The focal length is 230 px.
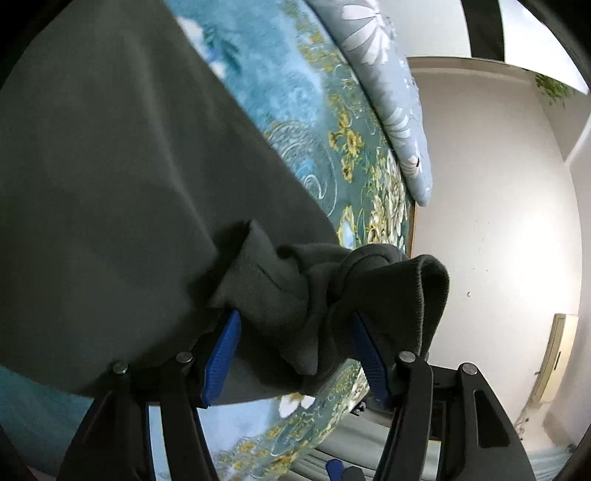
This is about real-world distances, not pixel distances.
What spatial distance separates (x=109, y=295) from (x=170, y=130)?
9.3cm

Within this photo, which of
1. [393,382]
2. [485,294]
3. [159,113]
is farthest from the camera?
[485,294]

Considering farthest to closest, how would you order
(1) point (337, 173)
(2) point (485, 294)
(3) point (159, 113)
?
(2) point (485, 294)
(1) point (337, 173)
(3) point (159, 113)

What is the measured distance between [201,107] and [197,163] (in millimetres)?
38

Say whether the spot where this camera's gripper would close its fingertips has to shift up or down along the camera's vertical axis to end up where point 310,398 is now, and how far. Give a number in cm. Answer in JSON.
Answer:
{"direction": "down", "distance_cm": 18.2}

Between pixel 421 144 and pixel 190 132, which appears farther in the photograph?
pixel 421 144

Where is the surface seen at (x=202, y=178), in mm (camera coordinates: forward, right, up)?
(122, -55, 45)

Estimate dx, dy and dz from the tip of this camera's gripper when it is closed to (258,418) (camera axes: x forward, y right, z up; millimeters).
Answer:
(68, -39, -145)

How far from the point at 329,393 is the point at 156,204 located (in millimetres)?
401

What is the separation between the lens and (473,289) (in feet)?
5.037

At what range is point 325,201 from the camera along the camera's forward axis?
0.270 meters

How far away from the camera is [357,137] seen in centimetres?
33.8

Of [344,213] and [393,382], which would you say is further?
[344,213]

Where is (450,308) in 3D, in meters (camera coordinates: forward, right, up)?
(1.646, 1.406, -0.488)

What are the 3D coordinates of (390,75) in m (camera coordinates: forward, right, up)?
(0.320, 0.194, 0.360)

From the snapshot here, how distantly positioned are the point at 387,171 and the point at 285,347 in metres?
0.522

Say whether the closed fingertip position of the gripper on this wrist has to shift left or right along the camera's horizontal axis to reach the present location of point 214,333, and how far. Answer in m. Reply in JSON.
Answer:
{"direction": "left", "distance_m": 0.035}

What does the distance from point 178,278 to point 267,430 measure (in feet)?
0.750

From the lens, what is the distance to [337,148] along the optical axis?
284 mm

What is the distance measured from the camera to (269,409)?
0.695 ft

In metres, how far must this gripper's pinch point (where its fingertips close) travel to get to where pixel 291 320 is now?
0.009

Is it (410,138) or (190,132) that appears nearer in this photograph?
(190,132)

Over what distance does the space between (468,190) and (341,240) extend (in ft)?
7.191

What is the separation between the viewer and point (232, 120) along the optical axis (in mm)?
130

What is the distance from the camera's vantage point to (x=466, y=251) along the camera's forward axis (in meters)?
1.624

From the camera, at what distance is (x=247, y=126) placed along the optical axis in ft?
0.458

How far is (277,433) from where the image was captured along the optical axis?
232 millimetres
